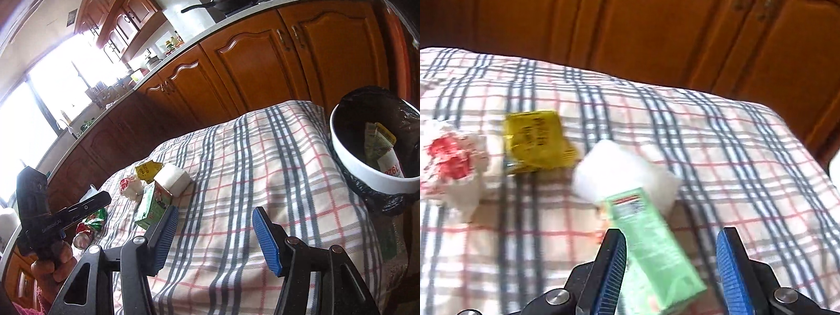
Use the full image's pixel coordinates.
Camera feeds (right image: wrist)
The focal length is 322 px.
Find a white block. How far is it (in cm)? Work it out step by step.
Position in the image: (623, 177)
Opposite edges: (579, 162), (672, 205)
Apparent span = √((672 − 579)² + (205 − 162)²) = 102 px
Real span ≈ 8.7 cm
Depth = focal length × real span / apparent span = 322 × 8.7 / 102 = 27.5 cm
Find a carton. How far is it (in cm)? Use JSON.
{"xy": [659, 262], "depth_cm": 18.5}
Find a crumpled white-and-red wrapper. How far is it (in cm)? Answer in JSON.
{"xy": [450, 167], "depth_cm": 18.6}
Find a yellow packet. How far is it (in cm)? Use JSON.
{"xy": [534, 141], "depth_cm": 24.4}
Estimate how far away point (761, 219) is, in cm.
32.6
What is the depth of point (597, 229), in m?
0.256
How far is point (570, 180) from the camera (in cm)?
28.3
